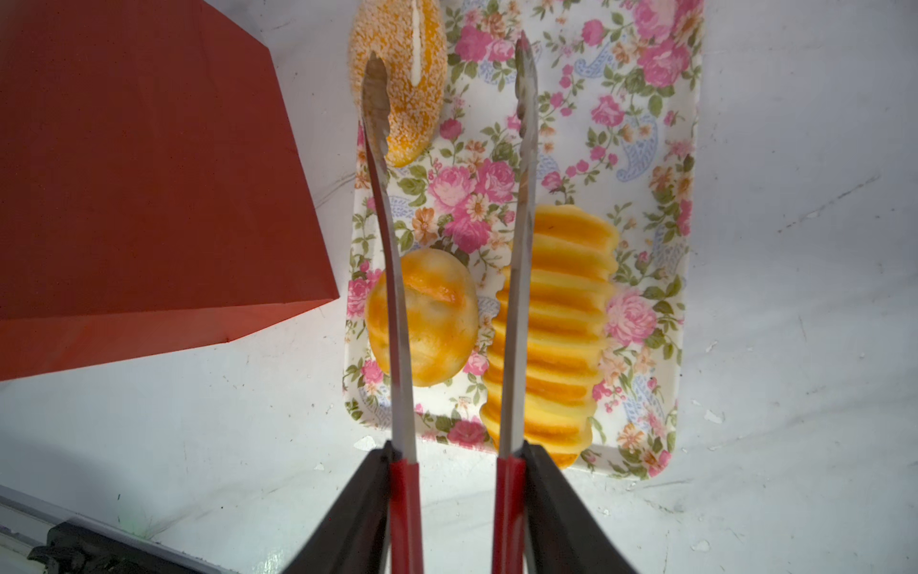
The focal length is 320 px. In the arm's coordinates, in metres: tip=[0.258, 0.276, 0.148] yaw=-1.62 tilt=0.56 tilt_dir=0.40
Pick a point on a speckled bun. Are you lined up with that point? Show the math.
Speckled bun: at (384, 30)
Spot straight below the gripper: (498, 379)
Offset right in the image ≈ -0.064 m
Offset up in the image ≈ 0.190 m
Image right, in the arm's axes = (cos(yaw), sin(yaw)) = (cos(-1.62), sin(-1.62)) = (-0.049, -0.999)
Image up, in the arm's axes = (-sin(yaw), cos(yaw)) = (0.999, -0.049)
Move = offset right · image right + offset up · image up = -0.064 · (-0.049, -0.999) + 0.190 · (0.999, -0.049) = (0.193, 0.055) m
Goal = tip + move = (0.258, 0.276) + (0.193, 0.055) = (0.451, 0.331) m
Length of the move = √(0.193² + 0.055²) = 0.201 m
Lined up (within 0.02 m)? 0.201 ≥ 0.02, so no
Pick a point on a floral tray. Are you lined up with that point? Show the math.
Floral tray: at (617, 52)
Spot straight below the gripper: (498, 379)
Offset right in the image ≈ 0.072 m
Offset up in the image ≈ 0.193 m
Image right, in the arm's axes = (cos(yaw), sin(yaw)) = (cos(-1.62), sin(-1.62)) = (-0.049, -0.999)
Image up, in the arm's axes = (-sin(yaw), cos(yaw)) = (0.999, -0.049)
Move = offset right · image right + offset up · image up = 0.072 · (-0.049, -0.999) + 0.193 · (0.999, -0.049) = (0.189, -0.081) m
Goal = tip + move = (0.258, 0.276) + (0.189, -0.081) = (0.447, 0.195) m
Length of the move = √(0.189² + (-0.081)²) = 0.206 m
Lined up (within 0.02 m)? 0.206 ≥ 0.02, so no
